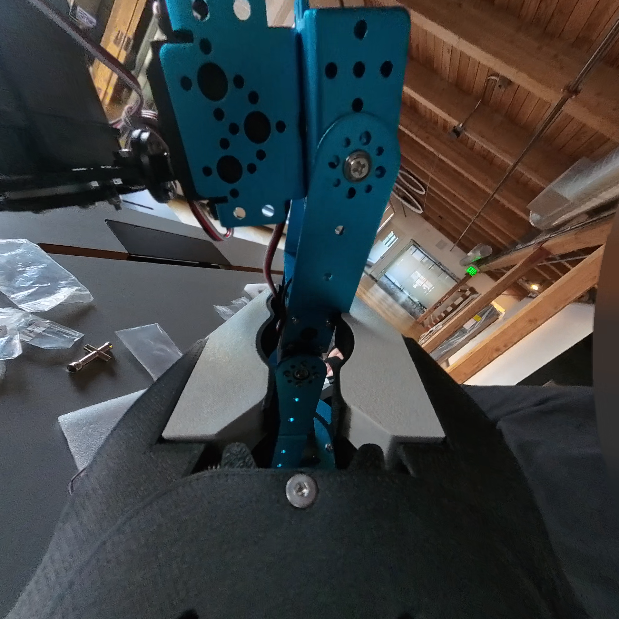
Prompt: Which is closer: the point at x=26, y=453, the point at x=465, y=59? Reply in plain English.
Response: It's the point at x=26, y=453.

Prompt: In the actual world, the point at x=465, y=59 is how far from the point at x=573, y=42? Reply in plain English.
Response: Around 3.9 feet, point to point.

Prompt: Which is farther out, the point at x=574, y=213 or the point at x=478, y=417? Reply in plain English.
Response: The point at x=574, y=213 is further.

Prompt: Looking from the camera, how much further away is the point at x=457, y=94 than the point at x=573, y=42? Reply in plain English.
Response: The point at x=457, y=94 sits 4.5 feet further back.

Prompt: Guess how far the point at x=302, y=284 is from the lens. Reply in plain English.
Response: It's about 0.3 feet away.

